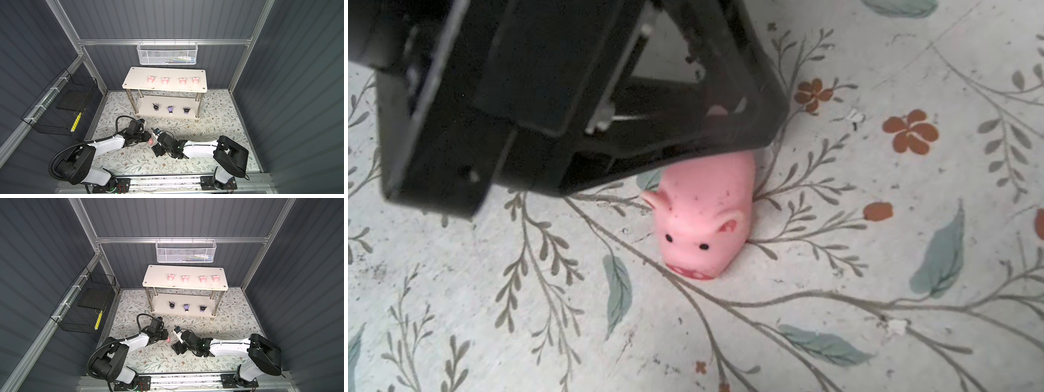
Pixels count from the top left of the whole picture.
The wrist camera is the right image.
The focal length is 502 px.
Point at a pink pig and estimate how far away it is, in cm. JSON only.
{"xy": [705, 215], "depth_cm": 15.1}
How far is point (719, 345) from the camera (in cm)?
16.3
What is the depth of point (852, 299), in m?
0.159
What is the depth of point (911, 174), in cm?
16.7
